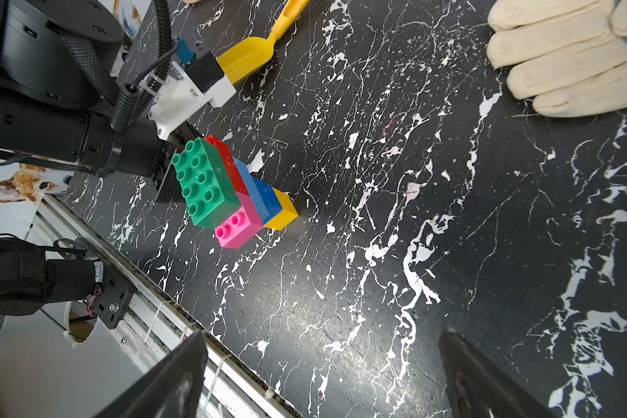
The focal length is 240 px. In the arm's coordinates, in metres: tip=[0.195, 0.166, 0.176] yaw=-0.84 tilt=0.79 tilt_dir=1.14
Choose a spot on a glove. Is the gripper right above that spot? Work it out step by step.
Glove: pixel (584, 54)
Spot straight below the gripper: (387, 300)
Gap right in the picture ≈ 0.186 m
Gap up in the picture ≈ 0.203 m
Picture right, in the arm's axes = (cos(yaw), sin(yaw)) = (cos(-0.84), sin(-0.84)) = (0.667, -0.745)
Picture up, in the arm's axes = (-sin(yaw), cos(yaw)) = (0.745, 0.667)
Move = gap right × picture right + gap up × picture up = 0.186 × (0.667, -0.745) + 0.203 × (0.745, 0.667) = (0.275, -0.003) m
Target = tip + move = (0.195, 0.166) + (0.275, -0.003) = (0.470, 0.163) m
Length of the move = √(0.275² + (-0.003)²) = 0.275 m
Lined up (within 0.02 m)? 0.275 ≥ 0.02, so no
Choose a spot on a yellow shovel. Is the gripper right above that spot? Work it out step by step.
Yellow shovel: pixel (252, 54)
Spot straight below the gripper: (387, 300)
Gap right in the picture ≈ -0.175 m
Gap up in the picture ≈ 0.322 m
Picture right, in the arm's axes = (cos(yaw), sin(yaw)) = (cos(-0.84), sin(-0.84)) = (0.667, -0.745)
Picture up, in the arm's axes = (-sin(yaw), cos(yaw)) = (0.745, 0.667)
Move = gap right × picture right + gap up × picture up = -0.175 × (0.667, -0.745) + 0.322 × (0.745, 0.667) = (0.123, 0.345) m
Target = tip + move = (0.195, 0.166) + (0.123, 0.345) = (0.318, 0.511) m
Length of the move = √(0.123² + 0.345²) = 0.366 m
Lined up (within 0.02 m)? 0.366 ≥ 0.02, so no
